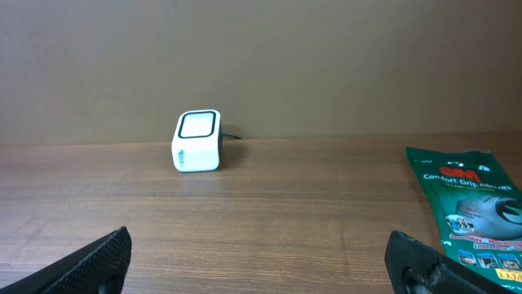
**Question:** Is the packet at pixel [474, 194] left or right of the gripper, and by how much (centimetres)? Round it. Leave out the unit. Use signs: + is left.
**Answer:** -32

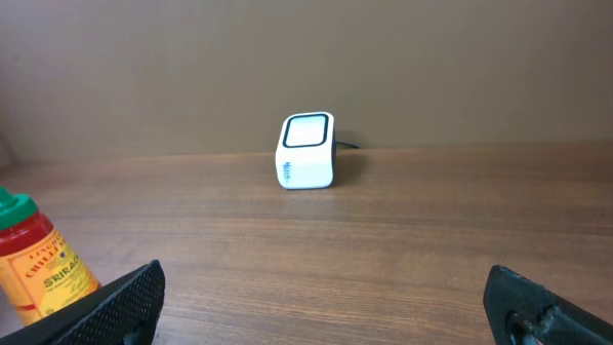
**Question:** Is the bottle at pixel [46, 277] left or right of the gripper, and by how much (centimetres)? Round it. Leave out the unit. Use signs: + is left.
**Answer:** 23

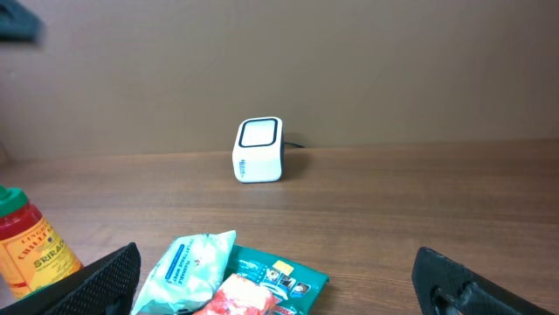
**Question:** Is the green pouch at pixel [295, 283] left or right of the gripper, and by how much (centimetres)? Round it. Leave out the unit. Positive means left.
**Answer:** -2

